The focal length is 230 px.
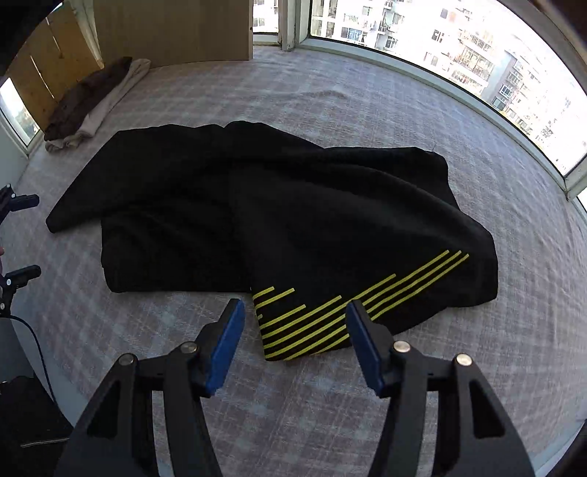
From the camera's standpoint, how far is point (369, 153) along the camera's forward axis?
7.51 inches

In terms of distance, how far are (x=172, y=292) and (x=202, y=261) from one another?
34 millimetres

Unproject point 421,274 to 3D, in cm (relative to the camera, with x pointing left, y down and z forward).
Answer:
(-9.8, 2.1, 15.5)

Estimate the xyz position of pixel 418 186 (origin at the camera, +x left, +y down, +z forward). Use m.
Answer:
(-0.119, -0.058, 0.190)

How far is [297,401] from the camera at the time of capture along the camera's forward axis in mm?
126

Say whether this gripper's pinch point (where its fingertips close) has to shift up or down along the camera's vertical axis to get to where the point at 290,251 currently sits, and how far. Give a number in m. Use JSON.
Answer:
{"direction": "up", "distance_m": 0.033}

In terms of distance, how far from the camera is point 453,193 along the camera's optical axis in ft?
0.64

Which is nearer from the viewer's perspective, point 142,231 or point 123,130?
point 142,231

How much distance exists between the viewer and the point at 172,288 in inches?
5.87

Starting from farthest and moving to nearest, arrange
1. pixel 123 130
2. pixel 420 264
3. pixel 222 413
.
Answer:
pixel 123 130, pixel 420 264, pixel 222 413

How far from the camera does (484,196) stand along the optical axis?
0.656 feet

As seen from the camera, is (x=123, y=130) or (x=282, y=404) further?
(x=123, y=130)

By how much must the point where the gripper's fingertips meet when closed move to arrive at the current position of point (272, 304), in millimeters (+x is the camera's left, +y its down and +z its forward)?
(16, 2, 17)

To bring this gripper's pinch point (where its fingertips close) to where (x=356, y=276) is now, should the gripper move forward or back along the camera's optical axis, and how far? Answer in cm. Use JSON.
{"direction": "forward", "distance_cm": 2.7}

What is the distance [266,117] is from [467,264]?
0.25 meters

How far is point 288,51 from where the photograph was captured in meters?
0.31

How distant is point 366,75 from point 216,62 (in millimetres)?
271

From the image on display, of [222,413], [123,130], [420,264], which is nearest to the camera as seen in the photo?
[222,413]

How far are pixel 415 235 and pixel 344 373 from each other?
11.6 cm

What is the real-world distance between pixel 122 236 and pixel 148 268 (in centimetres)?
4.5

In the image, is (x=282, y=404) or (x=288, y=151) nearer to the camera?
(x=282, y=404)

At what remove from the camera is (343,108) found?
0.777 ft

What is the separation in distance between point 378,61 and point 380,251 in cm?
39.2

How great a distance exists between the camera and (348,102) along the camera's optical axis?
0.24 m

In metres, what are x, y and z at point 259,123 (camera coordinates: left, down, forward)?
(0.036, -0.125, 0.205)

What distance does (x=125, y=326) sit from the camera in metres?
0.14

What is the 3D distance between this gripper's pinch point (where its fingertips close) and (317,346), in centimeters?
3.3
